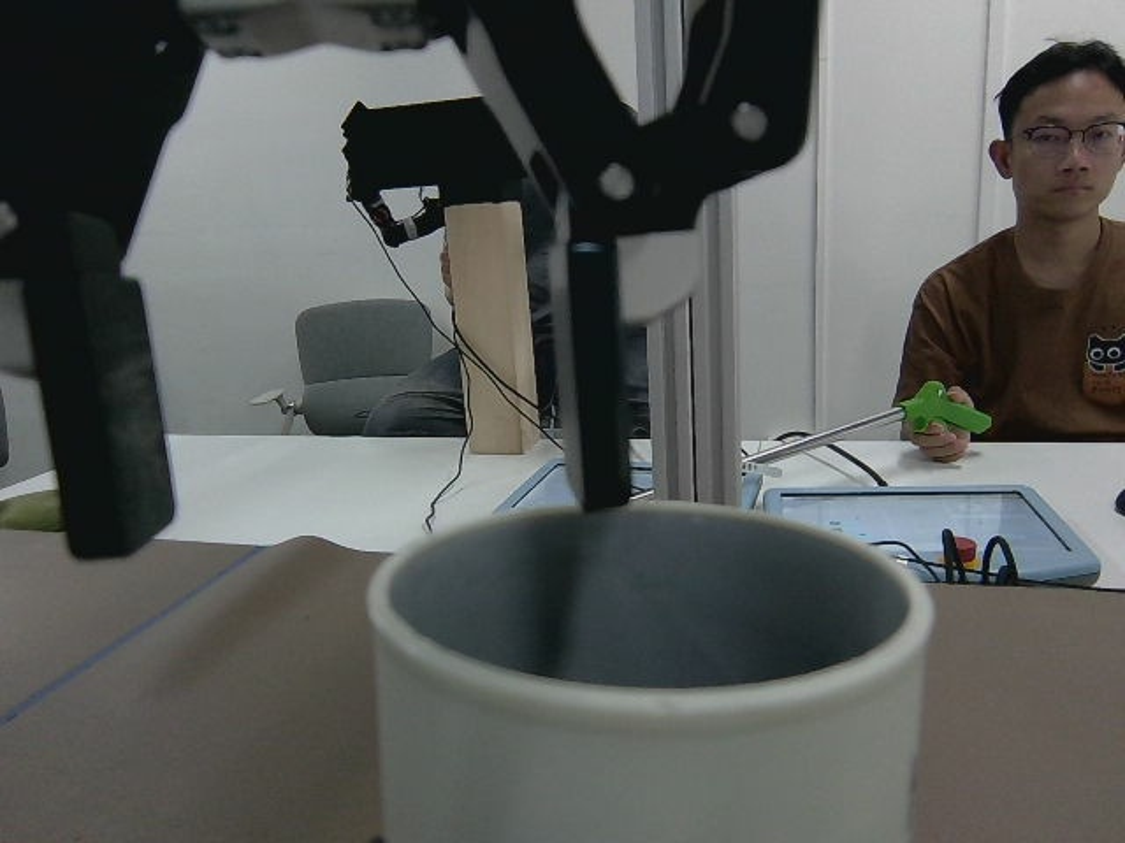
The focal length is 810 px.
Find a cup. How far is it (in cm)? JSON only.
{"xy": [651, 671], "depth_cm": 16.2}
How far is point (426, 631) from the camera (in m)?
0.13
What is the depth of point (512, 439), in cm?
129.9
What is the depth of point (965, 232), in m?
2.24
